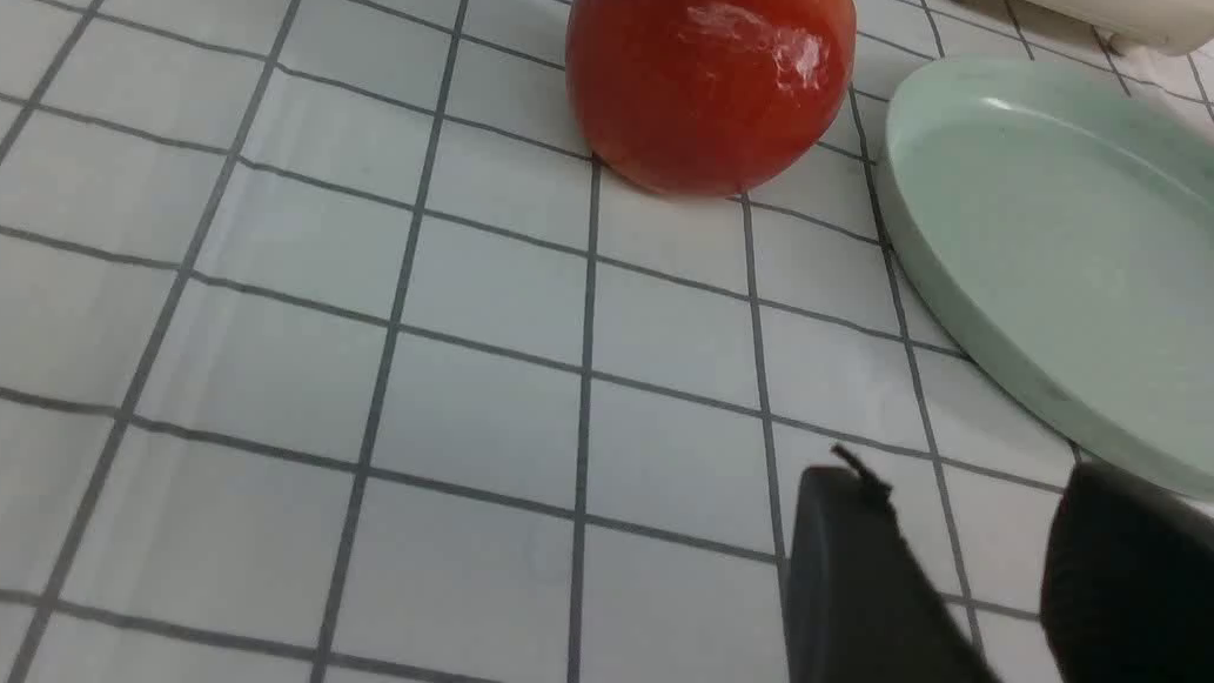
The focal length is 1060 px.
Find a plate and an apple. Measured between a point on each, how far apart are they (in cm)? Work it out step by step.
Plate: pixel (1086, 270), depth ≈ 34.5 cm
Apple: pixel (711, 48), depth ≈ 26.2 cm
Difference across the image ≈ 14.4 cm
Depth difference = 34.5 - 26.2 = 8.3 cm
Straight-line distance = sqrt(difference across the image^2 + depth difference^2) = sqrt(14.4^2 + 8.3^2) = 16.6 cm
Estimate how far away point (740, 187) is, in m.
0.293
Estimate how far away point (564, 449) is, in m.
0.234
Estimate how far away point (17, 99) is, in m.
0.253
